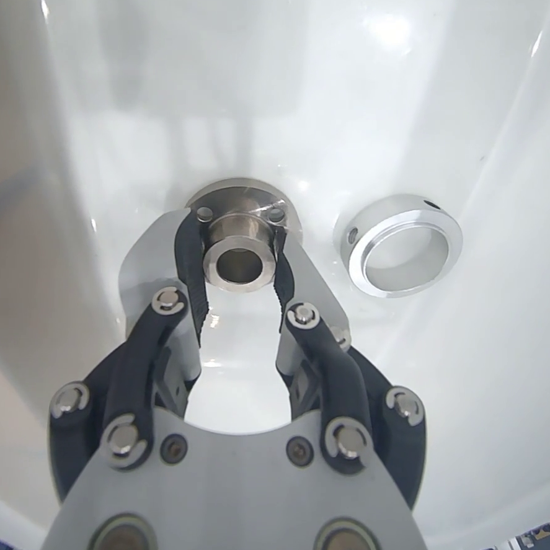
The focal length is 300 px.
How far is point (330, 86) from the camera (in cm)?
10.4
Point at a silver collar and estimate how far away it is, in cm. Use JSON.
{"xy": [402, 253], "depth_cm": 14.0}
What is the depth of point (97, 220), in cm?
13.3
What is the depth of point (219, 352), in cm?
18.9
